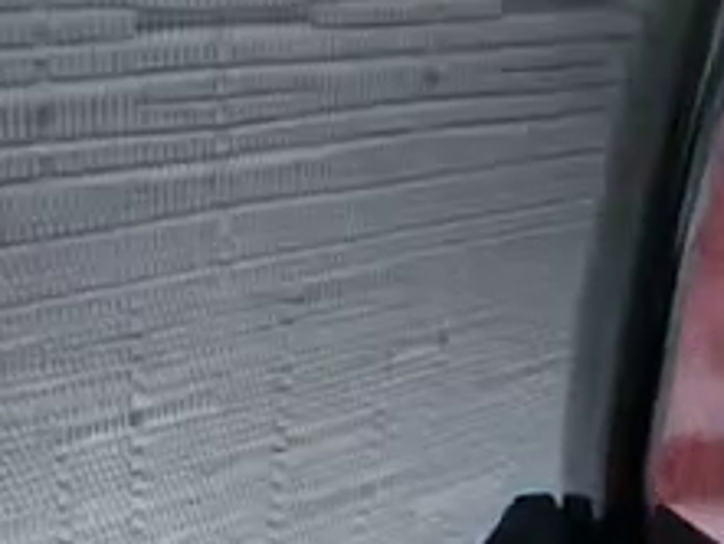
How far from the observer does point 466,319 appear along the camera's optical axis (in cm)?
19.3

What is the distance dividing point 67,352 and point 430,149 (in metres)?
0.062

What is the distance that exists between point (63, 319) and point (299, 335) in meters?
0.038

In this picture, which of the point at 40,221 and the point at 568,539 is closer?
the point at 568,539

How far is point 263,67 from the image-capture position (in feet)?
0.488

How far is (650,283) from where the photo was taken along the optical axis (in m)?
0.086

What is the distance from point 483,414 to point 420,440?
1.5 cm

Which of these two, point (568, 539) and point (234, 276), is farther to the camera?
point (234, 276)

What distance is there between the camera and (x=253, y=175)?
0.509 ft

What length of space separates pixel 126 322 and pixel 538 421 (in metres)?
0.097

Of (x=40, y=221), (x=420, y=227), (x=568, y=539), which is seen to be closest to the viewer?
(x=568, y=539)

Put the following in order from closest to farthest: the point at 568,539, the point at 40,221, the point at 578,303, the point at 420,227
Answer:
the point at 568,539 → the point at 40,221 → the point at 420,227 → the point at 578,303

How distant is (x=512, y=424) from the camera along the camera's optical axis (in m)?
0.215

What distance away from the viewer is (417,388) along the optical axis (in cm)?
19.4

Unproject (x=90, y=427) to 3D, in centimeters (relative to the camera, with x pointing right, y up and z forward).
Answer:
(-4.0, -2.3, 16.3)

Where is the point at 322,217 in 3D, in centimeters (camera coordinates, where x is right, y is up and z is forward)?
(-0.5, 0.8, 16.5)

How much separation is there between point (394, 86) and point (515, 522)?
0.082m

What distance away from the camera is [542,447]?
22.4cm

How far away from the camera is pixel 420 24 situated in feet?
0.521

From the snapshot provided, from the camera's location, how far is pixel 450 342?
193 millimetres

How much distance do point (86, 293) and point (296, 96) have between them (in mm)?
39

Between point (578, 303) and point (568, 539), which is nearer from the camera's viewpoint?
point (568, 539)

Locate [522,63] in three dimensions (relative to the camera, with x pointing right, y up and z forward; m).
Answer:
(0.026, 0.033, 0.173)
